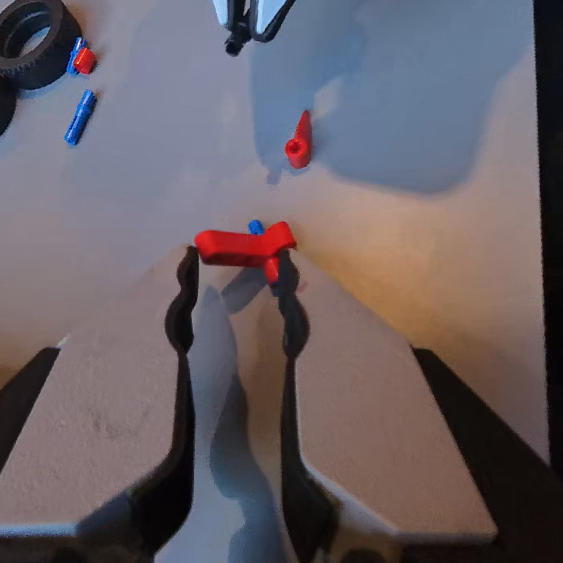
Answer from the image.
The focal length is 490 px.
which is nearer, the surface at [161, 463] or the surface at [400, 23]
The surface at [161, 463]
Which is the more faraway one, the surface at [312, 376] or the surface at [258, 118]?
The surface at [258, 118]
Would the surface at [440, 259] be farther from the viewpoint than the surface at [138, 143]? Reply YES or NO.
NO
Tell me the distance from the viewpoint to the surface at [232, 0].
5.4 inches
I want to know how far the surface at [440, 259] is from the surface at [161, 463].
4.4 inches
The surface at [138, 143] and the surface at [400, 23]: distance?
4.2 inches
